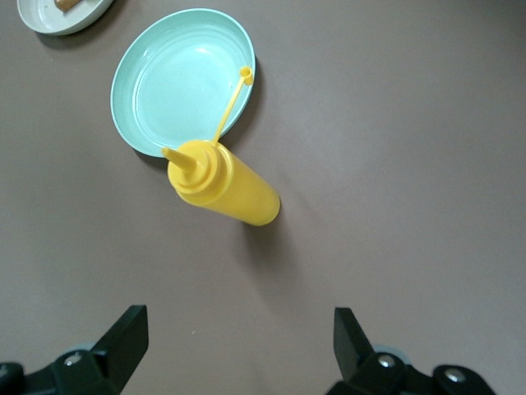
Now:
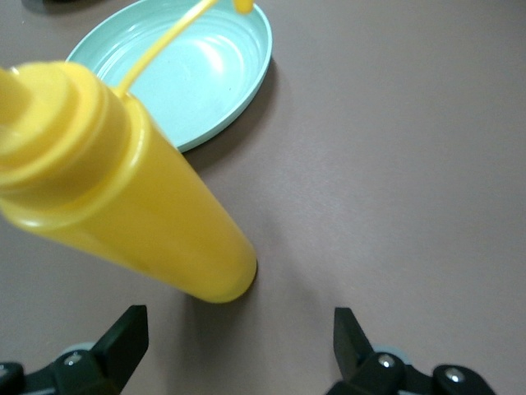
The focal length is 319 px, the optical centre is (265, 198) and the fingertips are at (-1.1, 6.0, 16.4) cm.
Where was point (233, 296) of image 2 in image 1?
[270, 220]
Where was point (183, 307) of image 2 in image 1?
[243, 229]
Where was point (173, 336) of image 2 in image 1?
[242, 247]
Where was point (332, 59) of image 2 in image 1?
[296, 48]
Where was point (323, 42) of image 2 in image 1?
[287, 34]
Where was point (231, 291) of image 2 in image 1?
[269, 218]
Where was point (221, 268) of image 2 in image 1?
[264, 205]
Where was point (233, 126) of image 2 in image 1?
[242, 113]
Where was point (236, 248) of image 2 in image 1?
[268, 193]
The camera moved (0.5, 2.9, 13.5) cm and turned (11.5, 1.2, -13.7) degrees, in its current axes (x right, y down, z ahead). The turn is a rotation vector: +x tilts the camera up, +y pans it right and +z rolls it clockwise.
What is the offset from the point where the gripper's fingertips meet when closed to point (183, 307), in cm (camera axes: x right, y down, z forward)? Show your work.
Match in image 1: (243, 229)
Lens distortion: small
With the camera's turn undone = (243, 229) rotated by (-11.5, -1.2, 13.7) degrees = (220, 288)
Shift in x = 220 - 183 = 37 px
Pixels from centre = 220 - 265 = -45 px
Depth = (focal length * move right - pixels from centre * move ahead) / shift = (319 * 0.5 - (-45) * 13.5) / 37 = (159.5 - (-607.5)) / 37 = 767 / 37 = 20.7 cm
Right of the camera = (x - centre x) * depth / focal length = (183 - 265) * 20.7 / 319 = -5.3 cm
Down from the camera = (y - centre y) * depth / focal length = (307 - 198) * 20.7 / 319 = 7.1 cm
From the fingertips = (right, down, depth) - fingertips = (-5.3, 7.1, 20.7) - (-1.1, 6.0, 16.4) = (-4.2, 1.1, 4.3) cm
Between the fingers? no
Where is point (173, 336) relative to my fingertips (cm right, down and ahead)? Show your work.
Match in image 1: (242, 247)
Lens distortion: small
With the camera's turn undone = (242, 247) rotated by (-11.5, -1.2, 13.7) degrees = (215, 307)
Shift in x = 215 - 173 = 42 px
Pixels from centre = 215 - 265 = -50 px
Depth = (focal length * move right - pixels from centre * move ahead) / shift = (319 * 0.5 - (-50) * 13.5) / 42 = (159.5 - (-675)) / 42 = 834.5 / 42 = 19.9 cm
Right of the camera = (x - centre x) * depth / focal length = (173 - 265) * 19.9 / 319 = -5.7 cm
Down from the camera = (y - centre y) * depth / focal length = (336 - 198) * 19.9 / 319 = 8.6 cm
From the fingertips = (right, down, depth) - fingertips = (-5.7, 8.6, 19.9) - (-1.1, 6.0, 16.4) = (-4.6, 2.6, 3.5) cm
Between the fingers? no
